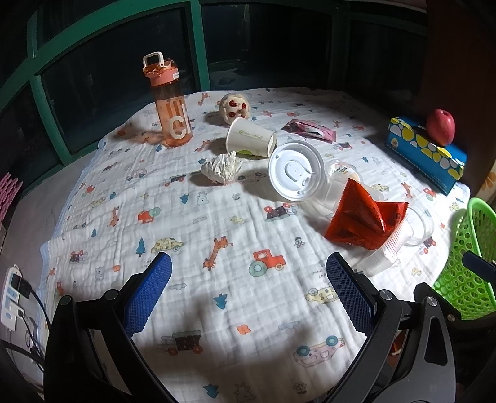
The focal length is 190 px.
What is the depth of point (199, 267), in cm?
22.4
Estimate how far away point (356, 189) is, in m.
0.210
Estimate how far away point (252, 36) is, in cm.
49.2
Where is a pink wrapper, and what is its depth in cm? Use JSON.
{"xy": [305, 128], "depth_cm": 41.6}
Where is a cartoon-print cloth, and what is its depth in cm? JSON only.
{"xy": [248, 321], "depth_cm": 17.5}
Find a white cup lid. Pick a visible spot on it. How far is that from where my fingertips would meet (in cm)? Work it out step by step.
Where the fingertips would meet: pixel (249, 250), depth ≈ 13.1 cm
White cup lid: pixel (297, 174), depth ≈ 29.4 cm
Forward = object depth - fingertip depth = 29.4 - 13.1 = 16.3 cm
Right of the fingertips ≈ 7.5 cm
Down from the fingertips ≈ -7.6 cm
Total distance = √(forward² + right² + down²) = √(16.3² + 7.5² + (-7.6)²) = 19.5 cm
